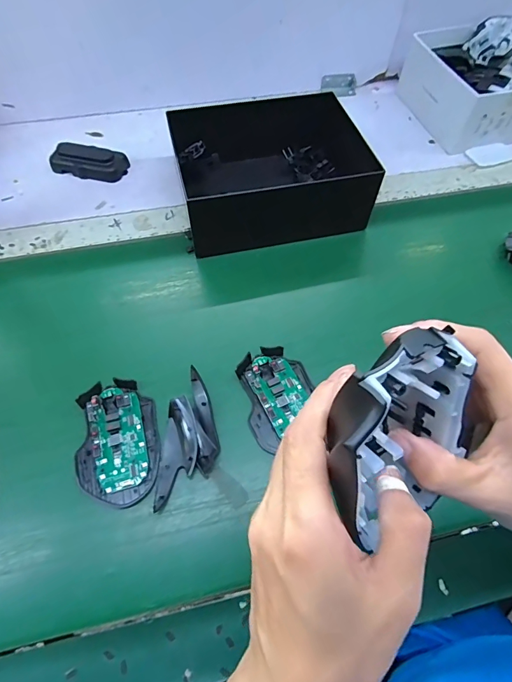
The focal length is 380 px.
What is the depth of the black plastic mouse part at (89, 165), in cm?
53.6
